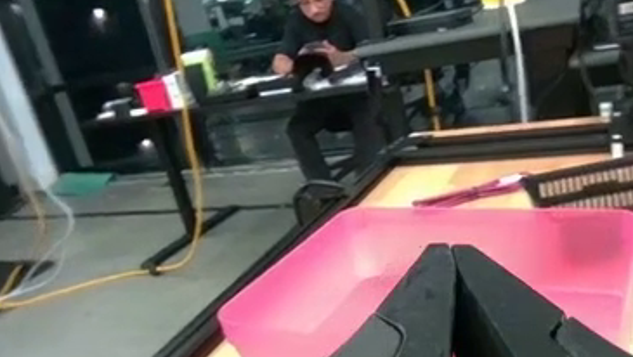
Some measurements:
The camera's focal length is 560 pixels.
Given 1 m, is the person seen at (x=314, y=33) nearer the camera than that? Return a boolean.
false

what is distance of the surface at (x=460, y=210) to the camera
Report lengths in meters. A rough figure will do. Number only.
0.5

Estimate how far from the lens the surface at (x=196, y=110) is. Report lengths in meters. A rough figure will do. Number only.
2.4

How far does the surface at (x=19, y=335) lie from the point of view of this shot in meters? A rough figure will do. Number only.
2.5

